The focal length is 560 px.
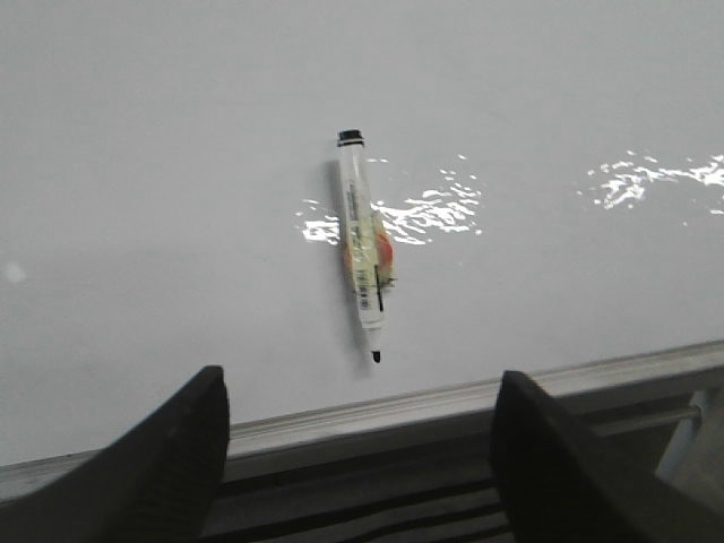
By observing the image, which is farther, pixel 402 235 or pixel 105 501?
pixel 402 235

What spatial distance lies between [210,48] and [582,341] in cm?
29.5

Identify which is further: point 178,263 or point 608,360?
point 608,360

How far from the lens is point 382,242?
0.328m

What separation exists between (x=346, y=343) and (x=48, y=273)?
172 mm

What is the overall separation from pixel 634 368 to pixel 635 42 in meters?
0.212

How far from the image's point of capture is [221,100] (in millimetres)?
329

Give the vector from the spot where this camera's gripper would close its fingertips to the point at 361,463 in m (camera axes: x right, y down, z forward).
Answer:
(0.000, 0.126, 0.300)

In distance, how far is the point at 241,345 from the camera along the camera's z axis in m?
0.328

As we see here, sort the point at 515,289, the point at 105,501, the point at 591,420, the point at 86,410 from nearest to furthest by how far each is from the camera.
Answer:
the point at 105,501
the point at 86,410
the point at 515,289
the point at 591,420

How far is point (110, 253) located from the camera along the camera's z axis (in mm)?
317

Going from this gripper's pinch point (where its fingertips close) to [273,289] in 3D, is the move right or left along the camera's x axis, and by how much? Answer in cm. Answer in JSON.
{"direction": "left", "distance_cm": 5.3}

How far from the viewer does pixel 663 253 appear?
373mm

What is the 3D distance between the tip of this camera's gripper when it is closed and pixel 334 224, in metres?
0.228

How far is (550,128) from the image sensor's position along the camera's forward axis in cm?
36.0

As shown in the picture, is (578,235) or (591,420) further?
(591,420)

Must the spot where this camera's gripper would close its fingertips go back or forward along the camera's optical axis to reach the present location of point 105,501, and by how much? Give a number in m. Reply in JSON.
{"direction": "back", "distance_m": 0.049}

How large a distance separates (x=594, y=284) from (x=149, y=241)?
0.912 feet

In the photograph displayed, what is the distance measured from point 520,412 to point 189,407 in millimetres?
57

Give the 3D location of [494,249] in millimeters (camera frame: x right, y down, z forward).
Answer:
(84, 0, 355)

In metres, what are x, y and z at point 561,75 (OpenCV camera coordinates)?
(0.128, -0.111, 0.360)

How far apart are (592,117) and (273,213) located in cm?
21.4

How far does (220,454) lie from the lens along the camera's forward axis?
0.108 m

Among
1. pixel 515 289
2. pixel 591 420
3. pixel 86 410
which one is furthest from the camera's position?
pixel 591 420

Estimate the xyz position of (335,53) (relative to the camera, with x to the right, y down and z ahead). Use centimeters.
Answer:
(-1.7, -11.9, 34.0)

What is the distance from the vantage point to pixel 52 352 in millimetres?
310

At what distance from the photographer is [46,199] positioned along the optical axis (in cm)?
31.2
